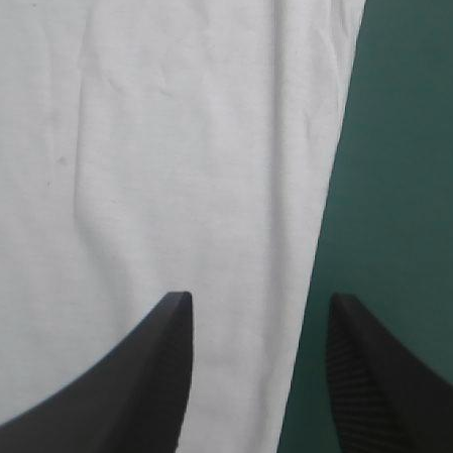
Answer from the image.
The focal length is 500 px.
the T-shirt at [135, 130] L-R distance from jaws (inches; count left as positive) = 2.6
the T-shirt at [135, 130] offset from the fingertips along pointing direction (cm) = 16.5
